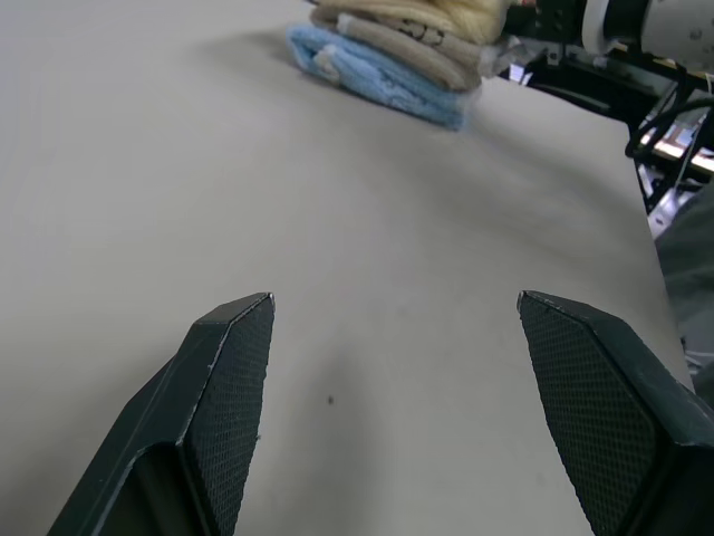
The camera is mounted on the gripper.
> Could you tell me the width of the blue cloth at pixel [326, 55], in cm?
3.7 cm.
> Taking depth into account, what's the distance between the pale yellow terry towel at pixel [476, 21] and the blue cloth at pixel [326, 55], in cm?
12.1 cm.
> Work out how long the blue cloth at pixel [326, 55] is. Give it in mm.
169 mm.
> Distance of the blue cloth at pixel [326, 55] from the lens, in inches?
14.2 in.
